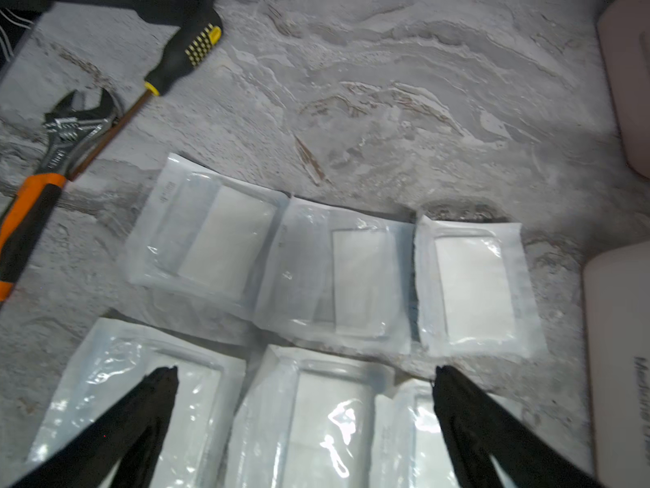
The side-to-side move that centers the gripper on the screwdriver near x=185, y=51 is 4 in to the left.
Relative to the jaws, the side-to-side position of the adjustable wrench near x=74, y=127 is 8 in to the left.
Only counting the approach direction, the adjustable wrench near x=74, y=127 is forward of the fingertip plane by 7 in.
In this camera frame, the fingers aim at the screwdriver near x=185, y=51 once they move up.
